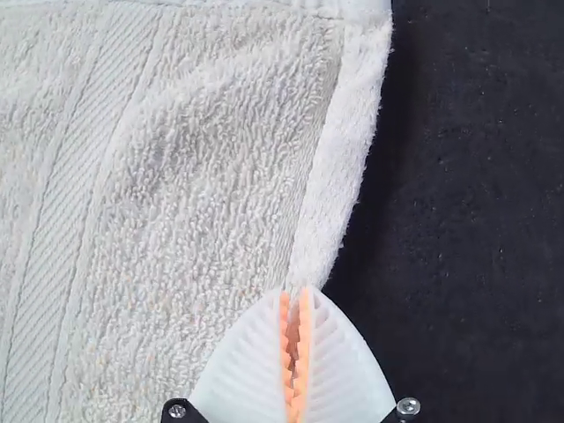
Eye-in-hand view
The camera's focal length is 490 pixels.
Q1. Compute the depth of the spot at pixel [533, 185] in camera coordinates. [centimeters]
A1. Around 12.2 cm

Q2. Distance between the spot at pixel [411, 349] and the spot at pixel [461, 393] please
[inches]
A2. Around 0.8 in

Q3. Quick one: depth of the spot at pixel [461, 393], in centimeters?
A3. Around 11.4 cm

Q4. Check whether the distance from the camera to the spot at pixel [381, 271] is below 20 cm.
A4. Yes

